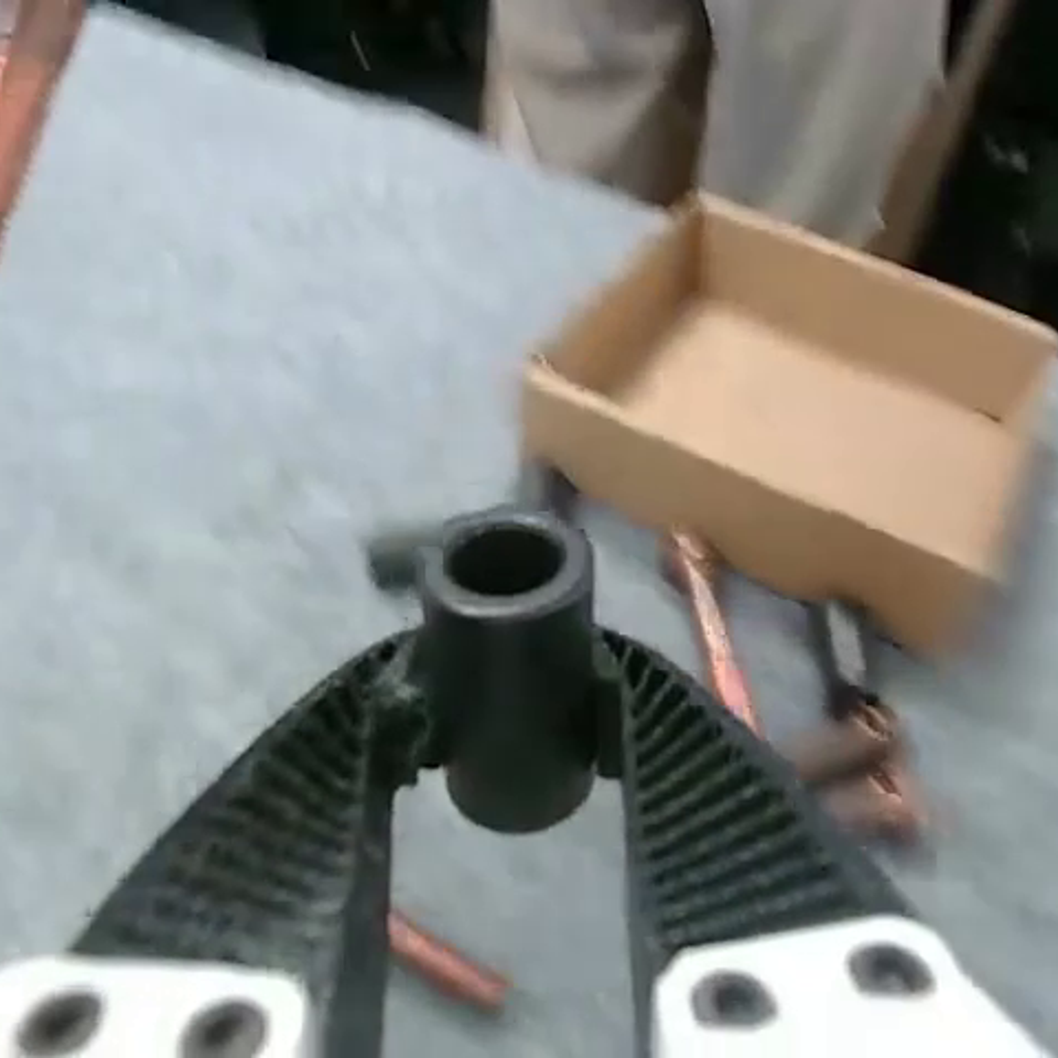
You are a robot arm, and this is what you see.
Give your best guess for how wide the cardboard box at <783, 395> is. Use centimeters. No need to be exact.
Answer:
Roughly 16cm
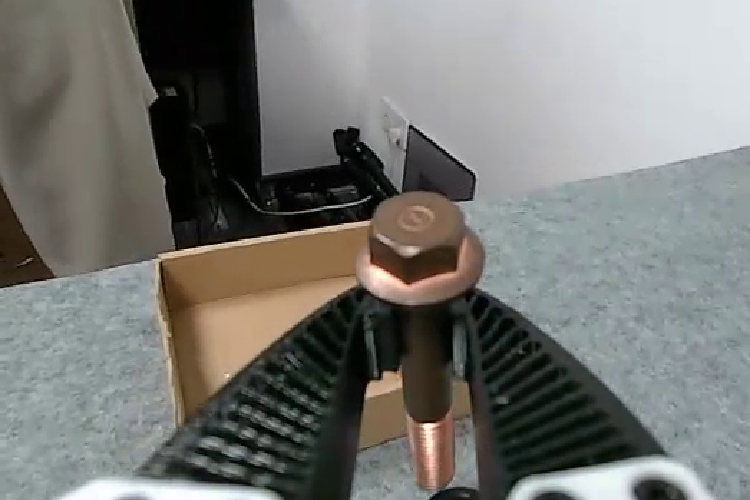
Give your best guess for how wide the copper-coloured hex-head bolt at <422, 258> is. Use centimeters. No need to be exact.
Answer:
Roughly 2cm
